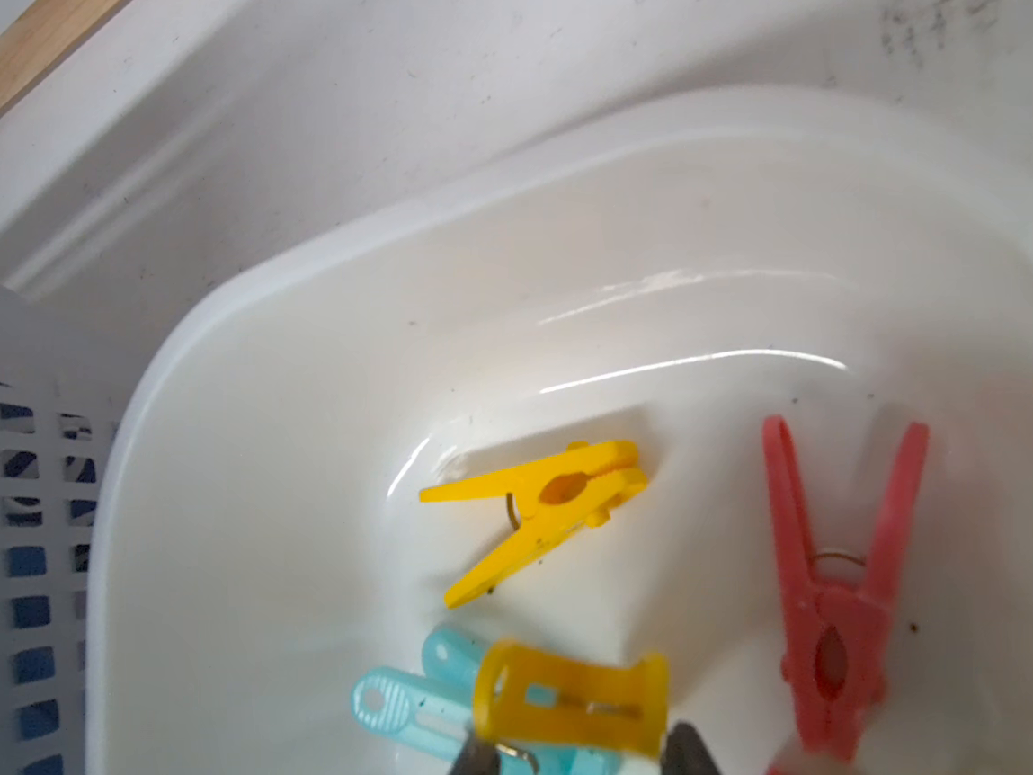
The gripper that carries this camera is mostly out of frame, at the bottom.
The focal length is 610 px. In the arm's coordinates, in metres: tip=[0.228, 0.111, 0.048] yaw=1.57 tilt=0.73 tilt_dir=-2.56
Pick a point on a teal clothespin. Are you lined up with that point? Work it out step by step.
Teal clothespin: pixel (404, 712)
Going straight down, the gripper lands at: (580, 752)
Error right in the picture ≈ -0.046 m
Error up in the picture ≈ -0.005 m (measured in the arm's xy plane; from this camera angle, the point appears above the landing spot)
Picture right, in the arm's axes = (cos(yaw), sin(yaw)) = (cos(1.57), sin(1.57)) = (0.001, 1.000)
Picture up, in the arm's axes = (-sin(yaw), cos(yaw)) = (-1.000, 0.001)
Move = error right · picture right + error up · picture up = -0.046 · (0.001, 1.000) + (-0.005) · (-1.000, 0.001) = (0.005, -0.046) m
New position = tip + move = (0.228, 0.111) + (0.005, -0.046) = (0.233, 0.065) m
Length of the move = √(0.005² + (-0.046)²) = 0.046 m
Lined up (within 0.02 m)? 0.046 ≥ 0.02, so no
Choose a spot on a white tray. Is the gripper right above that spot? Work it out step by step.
White tray: pixel (271, 625)
Going straight down, the gripper lands at: (580, 752)
Error right in the picture ≈ -0.080 m
Error up in the picture ≈ 0.010 m
Picture right, in the arm's axes = (cos(yaw), sin(yaw)) = (cos(1.57), sin(1.57)) = (0.001, 1.000)
Picture up, in the arm's axes = (-sin(yaw), cos(yaw)) = (-1.000, 0.001)
Move = error right · picture right + error up · picture up = -0.080 · (0.001, 1.000) + 0.010 · (-1.000, 0.001) = (-0.010, -0.080) m
New position = tip + move = (0.228, 0.111) + (-0.010, -0.080) = (0.218, 0.031) m
Length of the move = √((-0.010)² + (-0.080)²) = 0.081 m
Lined up (within 0.02 m)? 0.081 ≥ 0.02, so no
